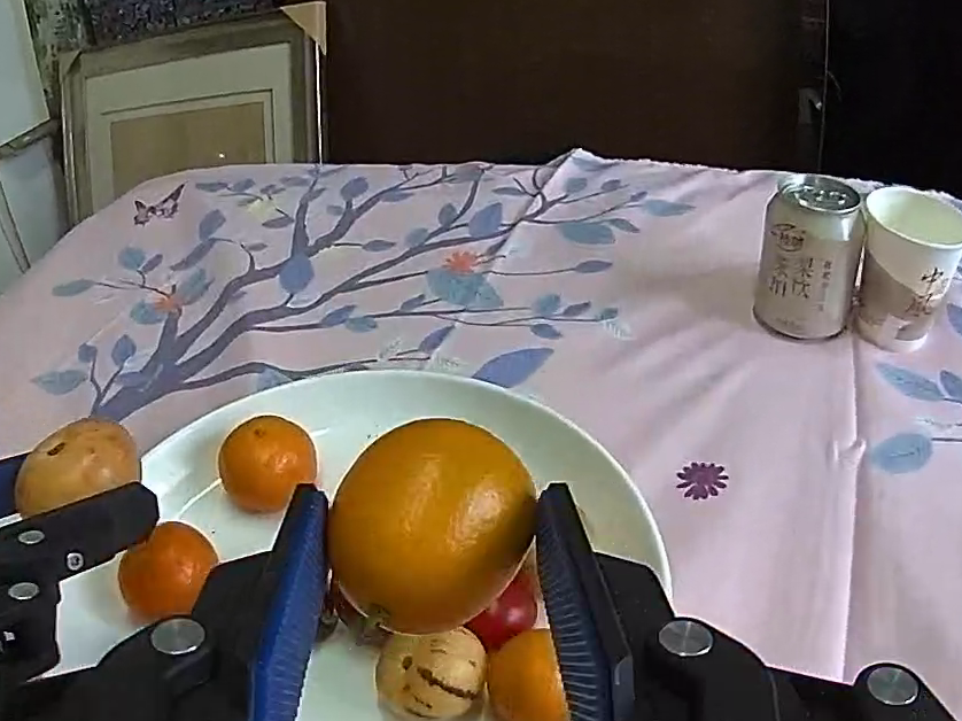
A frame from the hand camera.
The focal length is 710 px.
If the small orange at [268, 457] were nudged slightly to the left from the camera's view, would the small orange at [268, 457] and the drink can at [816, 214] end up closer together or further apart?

further apart

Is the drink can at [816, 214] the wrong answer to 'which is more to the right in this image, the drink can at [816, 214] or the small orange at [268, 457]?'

no

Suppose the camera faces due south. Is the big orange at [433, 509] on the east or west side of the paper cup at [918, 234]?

east

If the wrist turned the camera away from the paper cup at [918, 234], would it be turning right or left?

left

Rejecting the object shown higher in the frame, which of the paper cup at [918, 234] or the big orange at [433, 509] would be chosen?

the big orange

